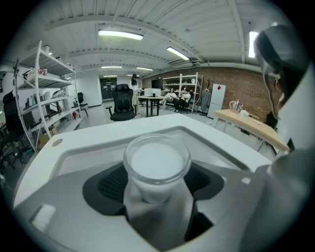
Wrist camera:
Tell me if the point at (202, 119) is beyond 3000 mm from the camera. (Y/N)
N
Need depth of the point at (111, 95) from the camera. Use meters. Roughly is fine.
4.45 m
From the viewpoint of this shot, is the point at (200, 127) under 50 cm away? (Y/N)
Y
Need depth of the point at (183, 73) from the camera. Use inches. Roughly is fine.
119 in
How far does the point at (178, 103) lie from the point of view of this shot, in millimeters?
2542 mm
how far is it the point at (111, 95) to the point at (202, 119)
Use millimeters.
5548 mm
